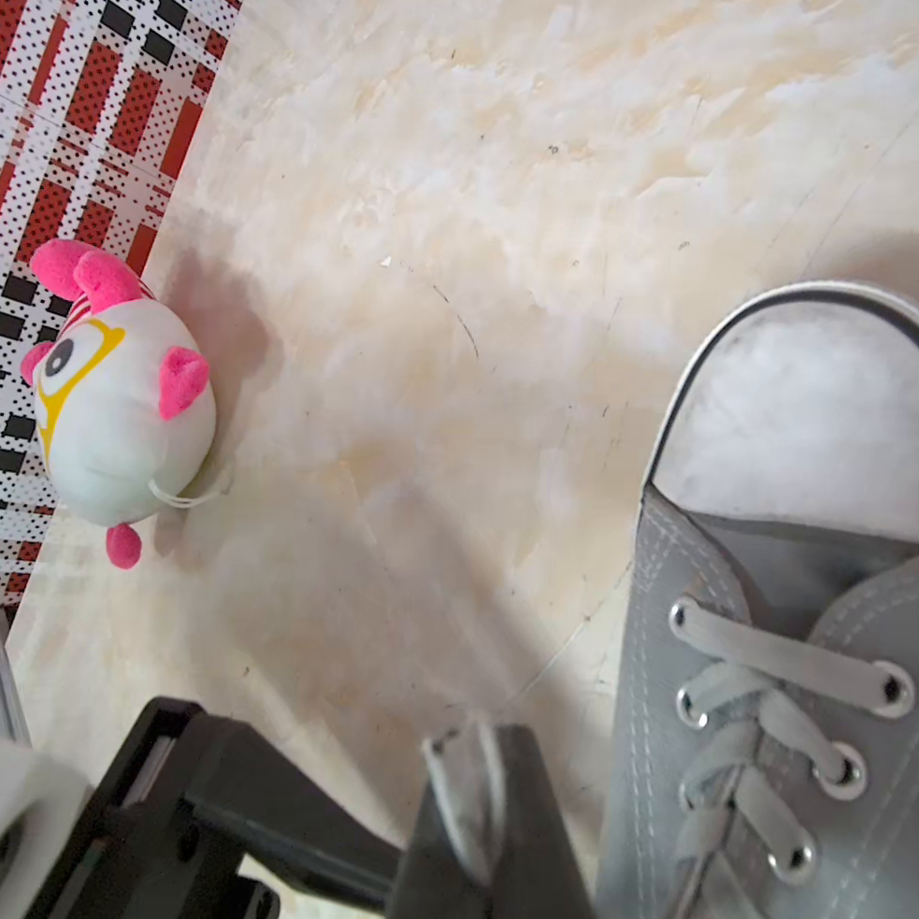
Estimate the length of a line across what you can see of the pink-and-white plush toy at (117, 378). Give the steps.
Actual span ≈ 16.0 cm
Opposite edges: (83, 243), (152, 513)
Span in the image = sqrt((152 - 83)^2 + (513 - 243)^2) = 279 px
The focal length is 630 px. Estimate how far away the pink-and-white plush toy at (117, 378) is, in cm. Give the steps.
Distance from the camera = focal length * actual span / span in the image = 630 * 16.0 / 279 = 36.1 cm
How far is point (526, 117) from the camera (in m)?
0.268
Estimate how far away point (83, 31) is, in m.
0.517
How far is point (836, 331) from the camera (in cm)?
13.3
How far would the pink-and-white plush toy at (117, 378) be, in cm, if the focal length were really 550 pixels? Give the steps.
Distance from the camera = focal length * actual span / span in the image = 550 * 16.0 / 279 = 31.5 cm
